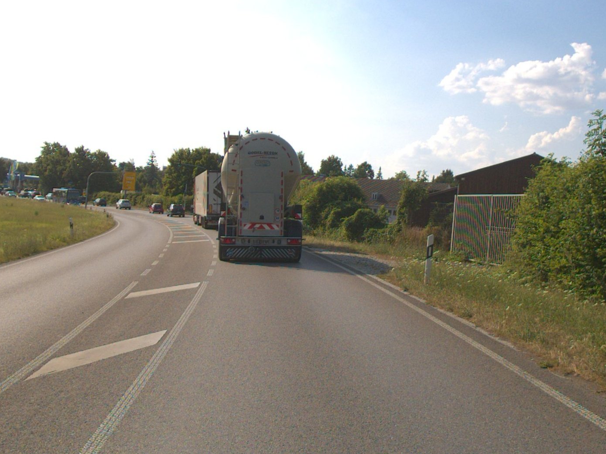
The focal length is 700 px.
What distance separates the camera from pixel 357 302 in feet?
39.9

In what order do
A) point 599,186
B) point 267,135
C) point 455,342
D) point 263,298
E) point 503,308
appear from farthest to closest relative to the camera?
point 267,135, point 599,186, point 263,298, point 503,308, point 455,342

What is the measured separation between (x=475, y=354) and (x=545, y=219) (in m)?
8.89

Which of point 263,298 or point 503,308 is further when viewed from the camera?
point 263,298

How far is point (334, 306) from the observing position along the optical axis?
1165 centimetres

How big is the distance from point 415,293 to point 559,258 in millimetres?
3360

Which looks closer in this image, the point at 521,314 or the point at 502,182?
the point at 521,314

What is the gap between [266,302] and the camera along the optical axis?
38.8ft

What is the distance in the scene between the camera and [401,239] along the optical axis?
104ft

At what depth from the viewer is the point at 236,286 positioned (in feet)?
46.9

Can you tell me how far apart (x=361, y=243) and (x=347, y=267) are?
51.2 ft

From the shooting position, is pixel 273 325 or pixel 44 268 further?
pixel 44 268

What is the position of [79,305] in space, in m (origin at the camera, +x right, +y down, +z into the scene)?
(-3.58, 1.19, 11.28)

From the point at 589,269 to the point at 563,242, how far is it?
0.77 m

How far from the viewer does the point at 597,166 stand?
13.9 m

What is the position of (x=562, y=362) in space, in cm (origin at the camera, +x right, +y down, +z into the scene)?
(262, 131, 711)

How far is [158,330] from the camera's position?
29.2ft

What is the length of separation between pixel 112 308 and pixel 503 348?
19.6 ft

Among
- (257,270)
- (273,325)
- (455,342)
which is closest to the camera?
(455,342)

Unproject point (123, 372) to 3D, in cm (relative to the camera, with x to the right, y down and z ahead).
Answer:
(-168, 130, 661)

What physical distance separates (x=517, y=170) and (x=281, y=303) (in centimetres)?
5219

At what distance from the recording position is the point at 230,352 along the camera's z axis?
775 centimetres

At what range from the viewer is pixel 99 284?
14462 mm
